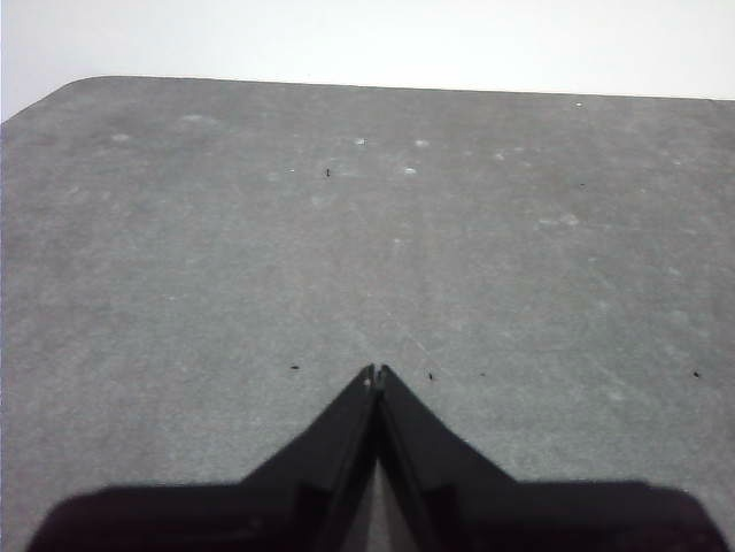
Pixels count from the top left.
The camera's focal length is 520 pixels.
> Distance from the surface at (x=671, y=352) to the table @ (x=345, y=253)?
21.1 cm
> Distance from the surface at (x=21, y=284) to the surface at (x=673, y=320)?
40.4 cm
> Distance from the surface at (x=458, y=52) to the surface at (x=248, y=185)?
38.4 cm
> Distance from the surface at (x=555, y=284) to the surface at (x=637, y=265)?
7.1 cm
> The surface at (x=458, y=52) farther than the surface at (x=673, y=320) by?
35.7 cm
